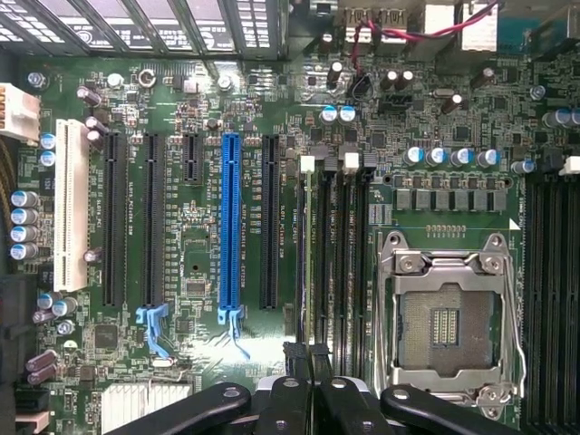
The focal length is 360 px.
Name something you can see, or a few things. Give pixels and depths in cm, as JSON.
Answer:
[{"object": "empty CPU socket", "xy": [449, 317], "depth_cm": 19.1}, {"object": "ram", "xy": [310, 263], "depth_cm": 18.8}]

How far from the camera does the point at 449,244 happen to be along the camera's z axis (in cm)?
19.3

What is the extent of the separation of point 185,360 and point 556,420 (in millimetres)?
203

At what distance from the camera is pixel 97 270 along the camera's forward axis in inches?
7.48

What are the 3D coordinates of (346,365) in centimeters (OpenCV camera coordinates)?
(3.1, 7.7, 19.1)

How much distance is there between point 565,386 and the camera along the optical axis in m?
0.192

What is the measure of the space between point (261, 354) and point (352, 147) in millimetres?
121

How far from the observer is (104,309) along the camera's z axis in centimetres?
19.0

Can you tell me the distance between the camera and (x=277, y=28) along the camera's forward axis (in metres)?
0.161

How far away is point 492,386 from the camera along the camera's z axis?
189 millimetres

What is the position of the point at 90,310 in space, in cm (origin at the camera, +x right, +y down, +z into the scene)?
(-10.7, 4.8, 19.0)

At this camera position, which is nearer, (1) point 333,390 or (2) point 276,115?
(1) point 333,390

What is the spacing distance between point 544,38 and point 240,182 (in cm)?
17.7

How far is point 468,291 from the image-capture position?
0.625 ft

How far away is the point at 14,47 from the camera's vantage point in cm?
18.1

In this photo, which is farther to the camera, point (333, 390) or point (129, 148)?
point (129, 148)

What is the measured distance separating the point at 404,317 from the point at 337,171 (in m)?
0.086
